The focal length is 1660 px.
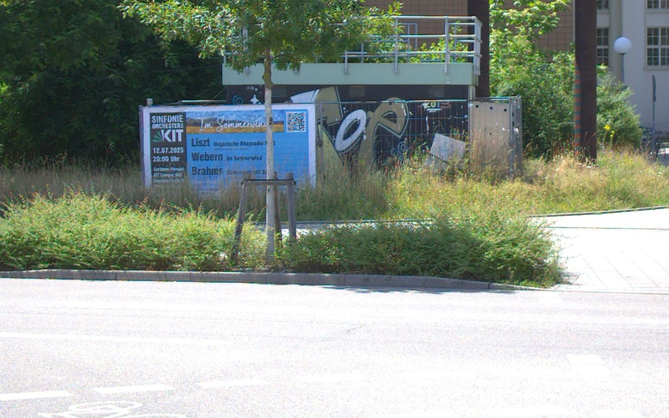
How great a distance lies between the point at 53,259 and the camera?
70.8 feet

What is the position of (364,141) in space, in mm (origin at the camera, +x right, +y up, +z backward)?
(571, 1272, -31318)

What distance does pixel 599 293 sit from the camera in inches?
748

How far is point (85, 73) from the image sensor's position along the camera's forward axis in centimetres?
3921

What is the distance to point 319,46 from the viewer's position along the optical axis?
20857 millimetres

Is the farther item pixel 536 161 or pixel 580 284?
pixel 536 161

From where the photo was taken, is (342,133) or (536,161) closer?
(342,133)

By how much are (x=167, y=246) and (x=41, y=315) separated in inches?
186

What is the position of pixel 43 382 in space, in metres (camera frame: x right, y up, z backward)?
(-2.02, -1.20, -11.57)

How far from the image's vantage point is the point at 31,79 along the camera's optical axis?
39.1 m

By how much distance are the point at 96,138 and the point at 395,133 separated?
1039 centimetres

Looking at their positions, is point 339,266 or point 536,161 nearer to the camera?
point 339,266

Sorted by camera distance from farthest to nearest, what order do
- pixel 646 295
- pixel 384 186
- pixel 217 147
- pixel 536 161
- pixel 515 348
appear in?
pixel 536 161, pixel 217 147, pixel 384 186, pixel 646 295, pixel 515 348

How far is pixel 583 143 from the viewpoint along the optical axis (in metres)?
40.8

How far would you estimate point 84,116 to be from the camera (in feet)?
129

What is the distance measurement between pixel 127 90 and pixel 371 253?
64.5 feet

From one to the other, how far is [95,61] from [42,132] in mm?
7918

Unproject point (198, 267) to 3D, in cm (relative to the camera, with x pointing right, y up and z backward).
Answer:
(-170, -73, -2086)

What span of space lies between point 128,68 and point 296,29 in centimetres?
2072

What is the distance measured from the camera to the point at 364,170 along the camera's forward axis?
98.2 feet

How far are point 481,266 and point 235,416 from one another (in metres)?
10.0

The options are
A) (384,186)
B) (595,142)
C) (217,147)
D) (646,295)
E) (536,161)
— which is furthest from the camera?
(595,142)

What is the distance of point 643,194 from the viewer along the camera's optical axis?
30.0 meters
